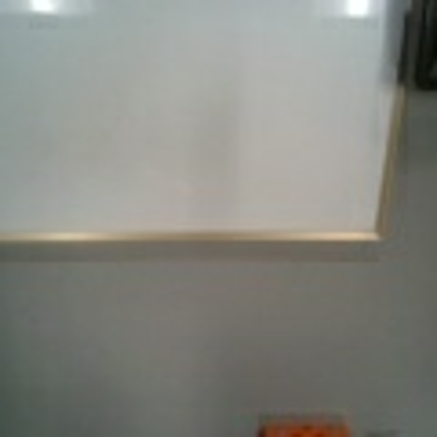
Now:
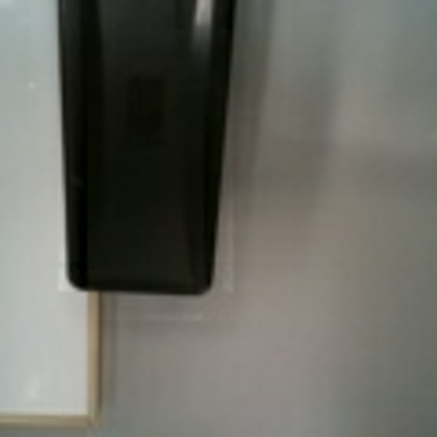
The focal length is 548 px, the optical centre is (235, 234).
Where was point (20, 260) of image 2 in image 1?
[339, 96]
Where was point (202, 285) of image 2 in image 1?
out of view
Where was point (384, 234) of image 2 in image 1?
out of view
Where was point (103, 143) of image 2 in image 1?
out of view
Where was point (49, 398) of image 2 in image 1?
[348, 216]
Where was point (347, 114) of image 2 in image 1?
out of view
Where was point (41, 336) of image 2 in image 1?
[348, 162]
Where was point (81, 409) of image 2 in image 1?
[371, 226]
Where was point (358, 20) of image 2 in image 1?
out of view
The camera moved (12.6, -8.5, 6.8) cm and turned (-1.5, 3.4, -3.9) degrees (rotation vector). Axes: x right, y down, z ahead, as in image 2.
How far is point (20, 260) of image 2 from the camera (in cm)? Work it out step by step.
Match in image 1: (339, 96)
Lens distortion: small
Without the rotation = (339, 96) rotated by (1.5, -3.4, 3.9) degrees = (316, 88)
Parallax in x = 316 - 20 = 296 px
Pixels from centre = 316 - 235 = 81 px
Depth = (focal length * move right - pixels from centre * move ahead) / parallax = (548 * 12.6 - 81 * 6.8) / 296 = (6904.8 - 550.8) / 296 = 6354 / 296 = 21.5 cm
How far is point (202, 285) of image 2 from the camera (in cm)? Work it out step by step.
Match in image 1: out of view, so can't triangulate
Estimated depth ~ 18.6 cm
